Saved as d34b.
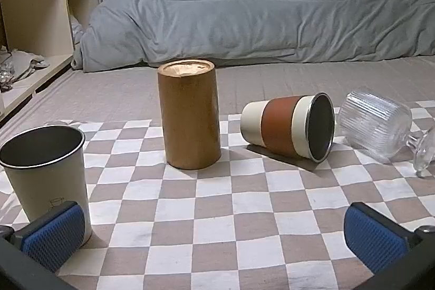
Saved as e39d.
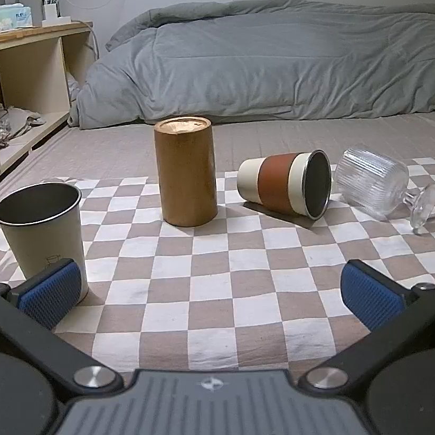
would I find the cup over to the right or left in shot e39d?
right

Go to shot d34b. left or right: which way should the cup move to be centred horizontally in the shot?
left

